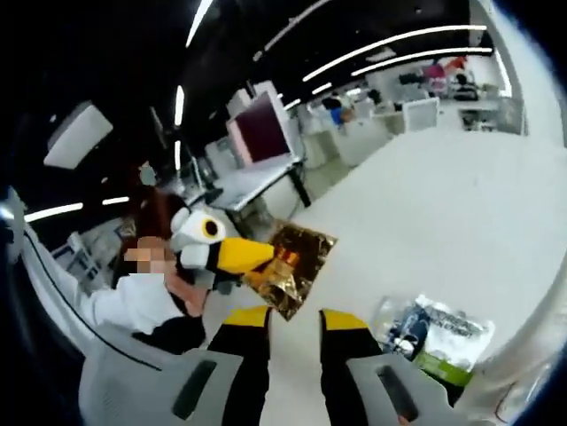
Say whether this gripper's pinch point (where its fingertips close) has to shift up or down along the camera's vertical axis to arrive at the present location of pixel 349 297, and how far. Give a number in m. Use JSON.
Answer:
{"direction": "down", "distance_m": 0.052}

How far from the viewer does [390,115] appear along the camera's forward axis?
1910 millimetres

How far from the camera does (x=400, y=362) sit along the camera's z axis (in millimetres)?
46

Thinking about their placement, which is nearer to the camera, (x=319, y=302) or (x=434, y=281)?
(x=434, y=281)

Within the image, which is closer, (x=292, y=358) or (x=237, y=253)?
(x=237, y=253)

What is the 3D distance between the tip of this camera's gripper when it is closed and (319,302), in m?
0.152

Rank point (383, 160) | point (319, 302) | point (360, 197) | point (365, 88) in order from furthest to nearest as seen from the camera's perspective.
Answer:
point (365, 88), point (383, 160), point (360, 197), point (319, 302)

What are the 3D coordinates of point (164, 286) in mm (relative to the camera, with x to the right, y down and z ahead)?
(-169, 83, 189)

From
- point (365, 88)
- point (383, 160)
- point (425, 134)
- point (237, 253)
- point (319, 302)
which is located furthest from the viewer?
point (365, 88)

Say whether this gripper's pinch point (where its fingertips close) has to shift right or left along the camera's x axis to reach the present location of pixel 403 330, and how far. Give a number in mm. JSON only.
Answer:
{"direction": "right", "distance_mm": 112}

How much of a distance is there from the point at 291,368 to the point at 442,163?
2.031 feet

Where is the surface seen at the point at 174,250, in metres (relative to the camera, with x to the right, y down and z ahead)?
(-0.156, 0.037, 0.204)

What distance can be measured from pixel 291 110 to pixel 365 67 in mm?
2027

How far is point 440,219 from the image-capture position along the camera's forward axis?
26.9cm

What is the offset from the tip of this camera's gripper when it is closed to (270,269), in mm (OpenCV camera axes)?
(-29, -21, 7)

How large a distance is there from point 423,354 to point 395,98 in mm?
4362

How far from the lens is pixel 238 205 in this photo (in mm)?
460

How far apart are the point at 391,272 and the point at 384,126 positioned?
249.3 centimetres

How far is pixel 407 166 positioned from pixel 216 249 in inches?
23.00

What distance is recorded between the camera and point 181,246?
201 mm

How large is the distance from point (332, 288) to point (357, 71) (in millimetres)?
4513

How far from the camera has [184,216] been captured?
0.233 metres

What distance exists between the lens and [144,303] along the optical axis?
7.00 inches

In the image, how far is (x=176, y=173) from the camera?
320.1 cm

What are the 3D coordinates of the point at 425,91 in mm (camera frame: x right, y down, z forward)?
(2605, -2599, 2389)

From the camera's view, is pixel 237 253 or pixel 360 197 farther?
pixel 360 197

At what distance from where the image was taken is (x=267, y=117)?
520 mm
